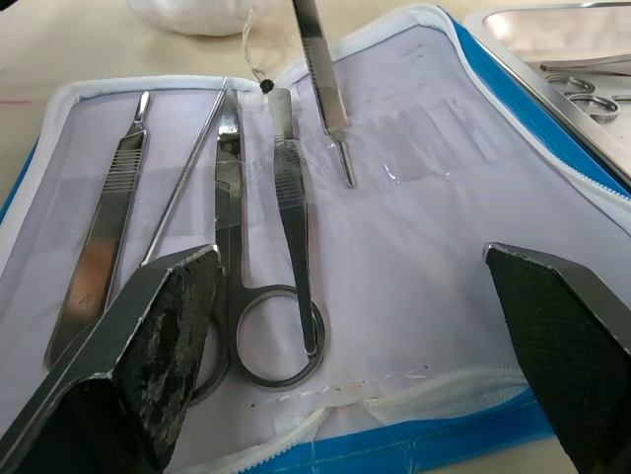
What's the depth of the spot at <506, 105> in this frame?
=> Depth: 133 mm.
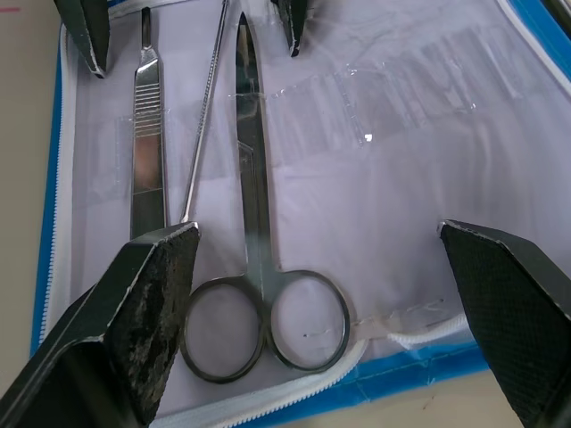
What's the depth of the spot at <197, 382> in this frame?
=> Depth: 88 mm.
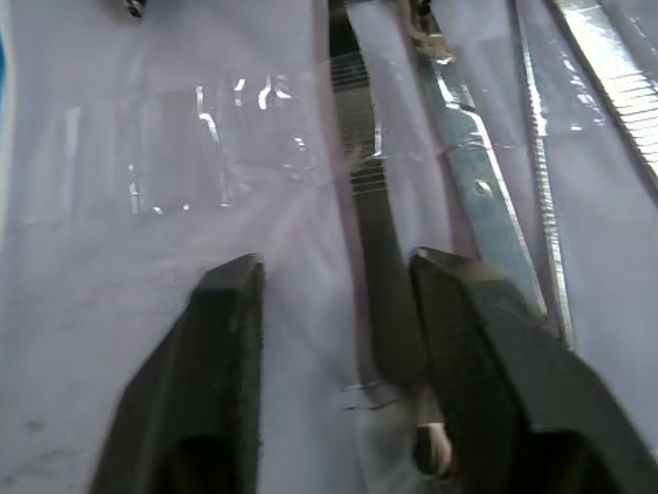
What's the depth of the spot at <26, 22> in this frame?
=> Depth: 133 mm.
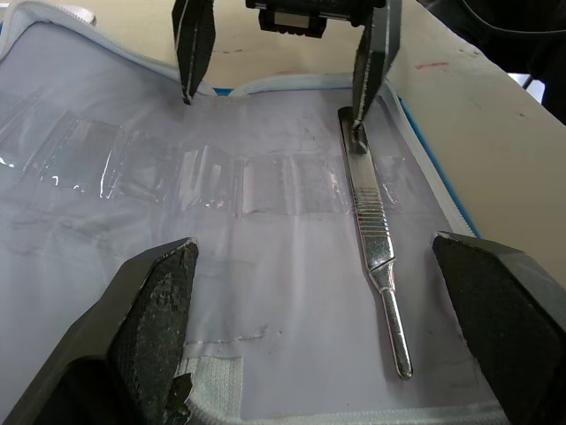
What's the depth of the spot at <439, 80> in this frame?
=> Depth: 185 mm.
